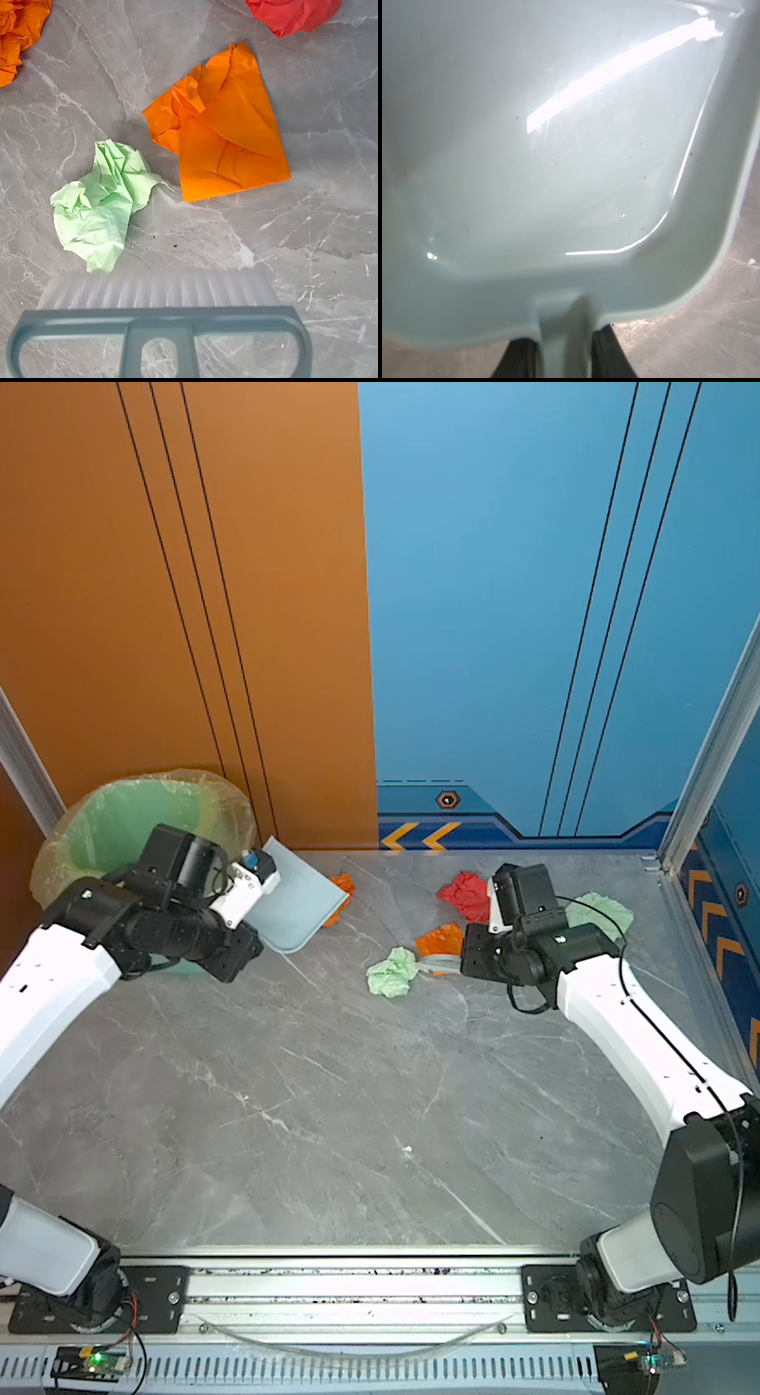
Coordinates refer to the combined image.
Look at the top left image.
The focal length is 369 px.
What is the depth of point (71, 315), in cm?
12.4
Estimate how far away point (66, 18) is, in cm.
35.9
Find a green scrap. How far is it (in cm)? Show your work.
Pixel: (102, 202)
Edges: (66, 250), (143, 160)
Span in the image = sqrt((143 - 66)^2 + (250 - 160)^2) = 118 px
True span: about 9.0 cm
Distance from the camera = focal length * true span / span in the image = 369 * 9.0 / 118 = 28.1 cm
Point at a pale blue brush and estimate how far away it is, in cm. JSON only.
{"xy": [159, 294], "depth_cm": 13.7}
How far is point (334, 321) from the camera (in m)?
0.239
